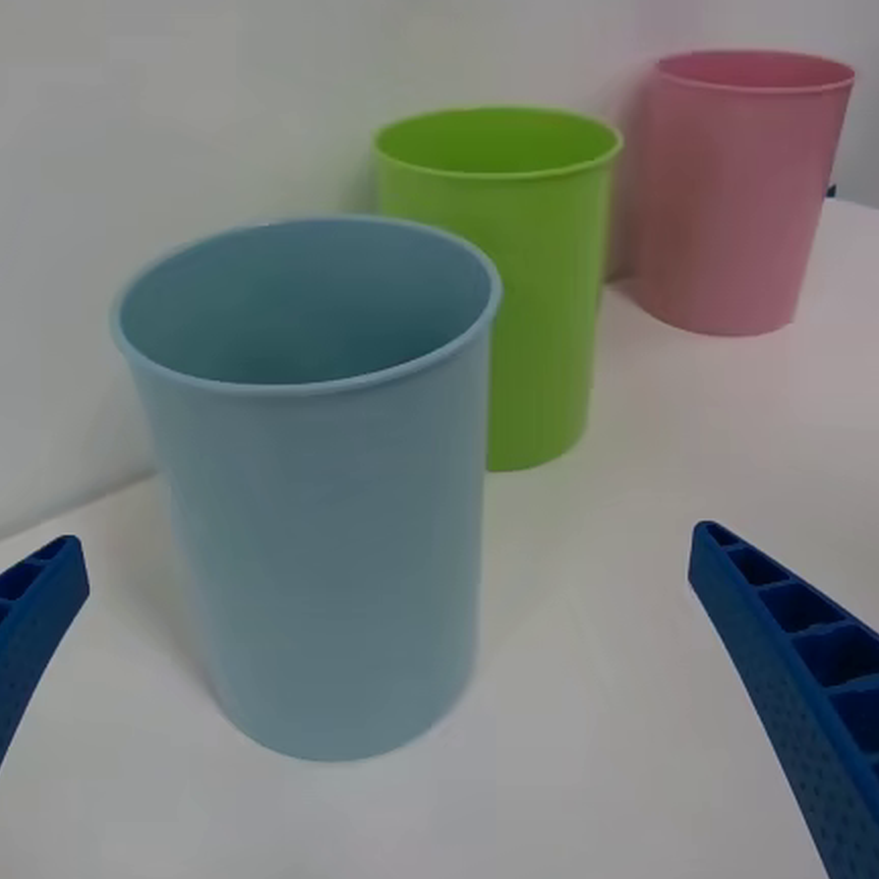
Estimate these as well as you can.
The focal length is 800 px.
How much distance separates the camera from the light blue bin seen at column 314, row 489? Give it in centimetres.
It's about 29.9 cm away.
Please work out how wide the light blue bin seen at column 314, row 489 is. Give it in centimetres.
Close to 13.7 cm.
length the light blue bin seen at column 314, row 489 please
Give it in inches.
around 10.4 in
